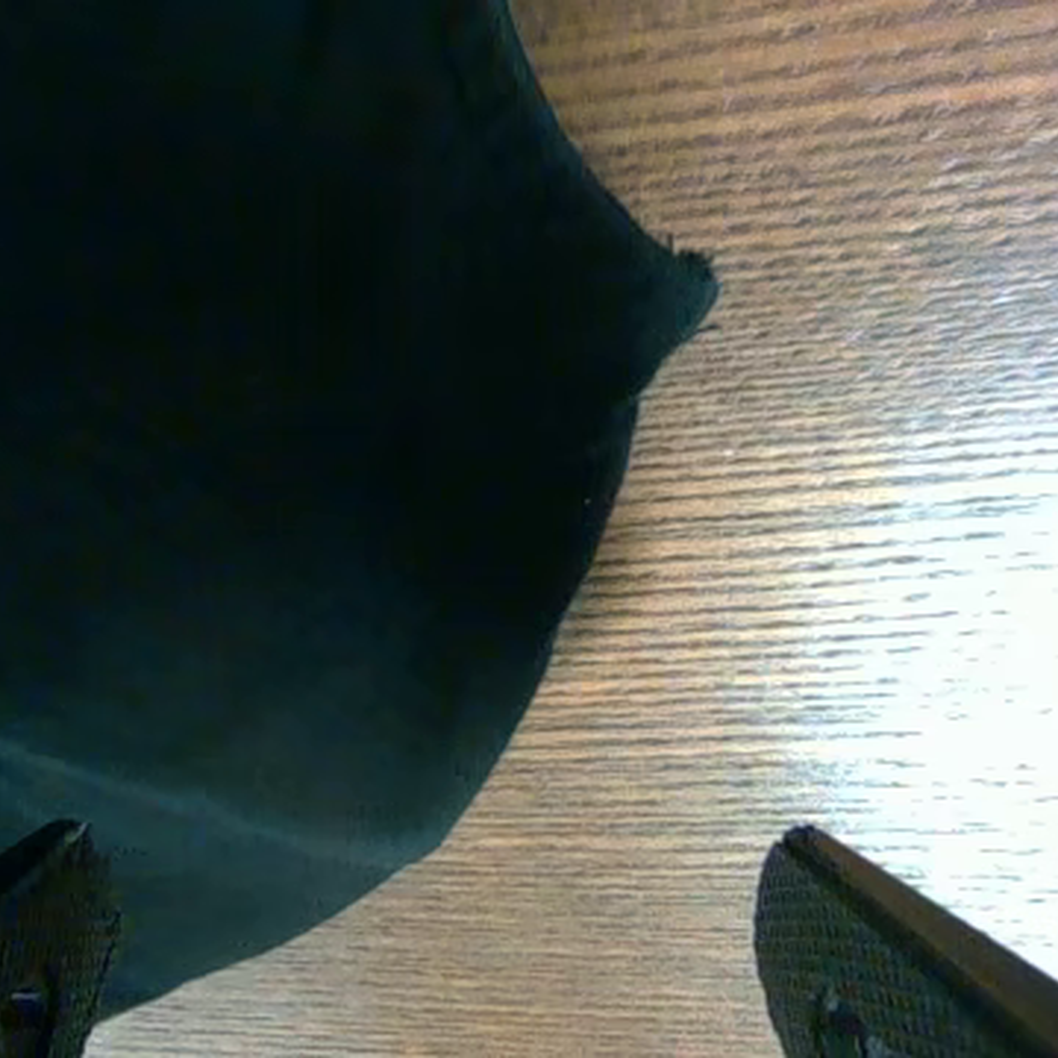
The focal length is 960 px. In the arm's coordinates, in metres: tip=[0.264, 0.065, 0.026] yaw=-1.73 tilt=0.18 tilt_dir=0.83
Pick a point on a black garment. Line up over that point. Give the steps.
Black garment: at (92, 333)
Going straight down, the gripper lands at: (468, 716)
Offset right in the picture ≈ -0.046 m
Offset up in the picture ≈ 0.048 m
Picture right, in the arm's axes = (cos(yaw), sin(yaw)) = (cos(-1.73), sin(-1.73)) = (-0.159, -0.987)
Picture up, in the arm's axes = (-sin(yaw), cos(yaw)) = (0.987, -0.159)
Move = offset right × picture right + offset up × picture up = -0.046 × (-0.159, -0.987) + 0.048 × (0.987, -0.159) = (0.055, 0.038) m
New position = tip + move = (0.264, 0.065) + (0.055, 0.038) = (0.319, 0.103) m
Length of the move = √(0.055² + 0.038²) = 0.067 m
Lined up to begin with (within 0.02 m)? 0.067 ≥ 0.02, so no
